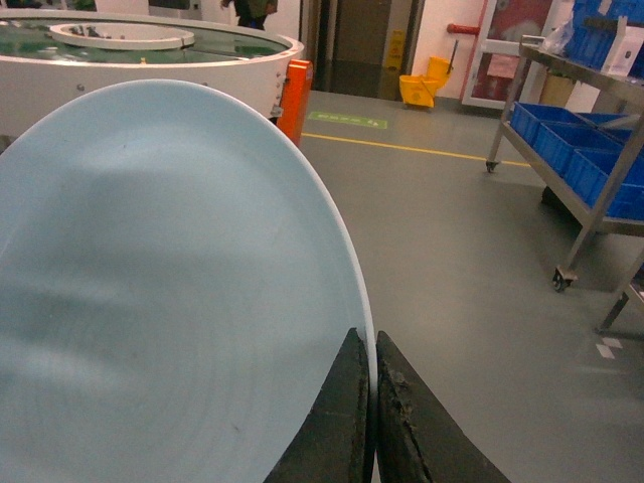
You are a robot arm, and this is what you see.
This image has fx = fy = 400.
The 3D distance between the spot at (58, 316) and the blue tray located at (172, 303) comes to 5 cm.
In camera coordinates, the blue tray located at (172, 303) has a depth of 13 cm.
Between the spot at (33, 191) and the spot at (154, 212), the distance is 5 cm.
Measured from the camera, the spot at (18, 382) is 14 cm away.
